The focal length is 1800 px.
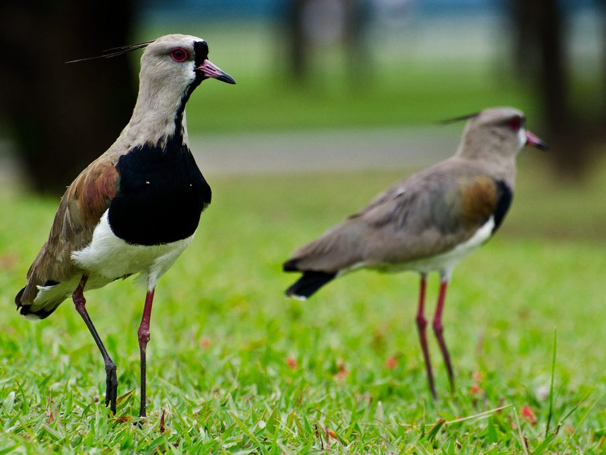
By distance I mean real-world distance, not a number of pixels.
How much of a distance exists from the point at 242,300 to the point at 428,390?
2.54m

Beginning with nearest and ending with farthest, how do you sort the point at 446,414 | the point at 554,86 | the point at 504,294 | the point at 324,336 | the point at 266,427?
1. the point at 266,427
2. the point at 446,414
3. the point at 324,336
4. the point at 504,294
5. the point at 554,86

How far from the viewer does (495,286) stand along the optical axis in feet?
45.8

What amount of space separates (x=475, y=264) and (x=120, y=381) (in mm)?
8343

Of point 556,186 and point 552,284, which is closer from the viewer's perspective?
point 552,284

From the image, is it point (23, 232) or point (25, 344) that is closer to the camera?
point (25, 344)

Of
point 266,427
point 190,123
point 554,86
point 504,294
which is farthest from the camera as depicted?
point 190,123

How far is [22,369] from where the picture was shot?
7.51 m

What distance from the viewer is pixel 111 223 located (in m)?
6.06

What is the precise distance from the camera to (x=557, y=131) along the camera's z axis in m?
31.0

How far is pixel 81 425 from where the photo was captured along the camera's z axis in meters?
6.51

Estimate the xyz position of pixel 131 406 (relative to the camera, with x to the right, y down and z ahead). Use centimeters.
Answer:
(-67, 70, 703)

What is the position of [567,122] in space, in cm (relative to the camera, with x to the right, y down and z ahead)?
(456, -181, 3089)

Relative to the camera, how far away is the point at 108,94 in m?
20.3

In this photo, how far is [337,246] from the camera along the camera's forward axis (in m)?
9.14

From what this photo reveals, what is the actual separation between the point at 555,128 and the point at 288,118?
22.8 m

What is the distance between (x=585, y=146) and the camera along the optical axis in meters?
31.9

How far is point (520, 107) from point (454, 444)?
1697 inches

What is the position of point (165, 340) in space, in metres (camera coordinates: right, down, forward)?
(-0.72, 0.59, 9.42)

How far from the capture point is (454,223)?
30.2 feet

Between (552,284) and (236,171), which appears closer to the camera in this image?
(552,284)

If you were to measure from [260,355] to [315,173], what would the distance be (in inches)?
991

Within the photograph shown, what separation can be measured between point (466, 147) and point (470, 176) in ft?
1.99
